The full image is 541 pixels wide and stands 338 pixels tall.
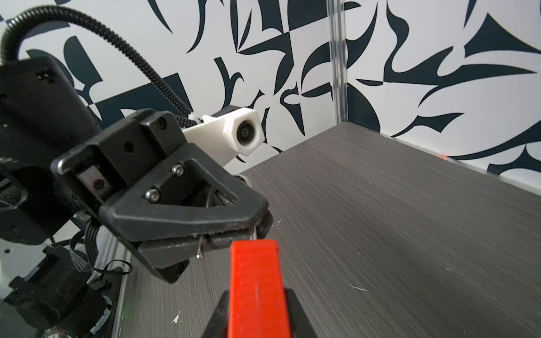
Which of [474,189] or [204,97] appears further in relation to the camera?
[204,97]

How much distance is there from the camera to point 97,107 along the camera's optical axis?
50.1 cm

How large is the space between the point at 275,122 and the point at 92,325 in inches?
24.74

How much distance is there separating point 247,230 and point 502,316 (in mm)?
345

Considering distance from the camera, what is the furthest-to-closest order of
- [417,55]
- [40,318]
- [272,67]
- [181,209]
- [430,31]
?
[272,67], [417,55], [430,31], [40,318], [181,209]

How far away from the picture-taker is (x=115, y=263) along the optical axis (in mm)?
451

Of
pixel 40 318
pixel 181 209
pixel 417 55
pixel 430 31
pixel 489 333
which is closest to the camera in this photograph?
pixel 181 209

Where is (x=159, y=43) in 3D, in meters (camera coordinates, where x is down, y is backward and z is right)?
(-0.278, -0.507, -0.266)

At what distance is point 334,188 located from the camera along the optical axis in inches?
19.57

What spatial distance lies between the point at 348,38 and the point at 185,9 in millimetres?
460

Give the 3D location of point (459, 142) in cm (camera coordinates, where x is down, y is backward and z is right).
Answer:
(-5.2, -49.4, 41.0)

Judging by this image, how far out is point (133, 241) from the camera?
11.2cm

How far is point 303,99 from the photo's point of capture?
0.728 meters

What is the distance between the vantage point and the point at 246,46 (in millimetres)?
594

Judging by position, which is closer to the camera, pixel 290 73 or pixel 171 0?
pixel 171 0

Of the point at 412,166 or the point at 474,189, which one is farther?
the point at 412,166

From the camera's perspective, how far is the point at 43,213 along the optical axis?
17.0 cm

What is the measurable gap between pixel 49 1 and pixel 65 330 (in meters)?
0.564

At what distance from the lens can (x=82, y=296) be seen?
1.055 ft

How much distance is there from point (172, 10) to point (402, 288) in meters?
0.671

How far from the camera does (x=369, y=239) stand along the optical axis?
0.375 m

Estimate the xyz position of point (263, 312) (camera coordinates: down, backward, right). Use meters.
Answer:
(0.043, -0.067, -0.002)

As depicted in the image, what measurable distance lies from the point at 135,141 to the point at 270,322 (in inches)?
4.70
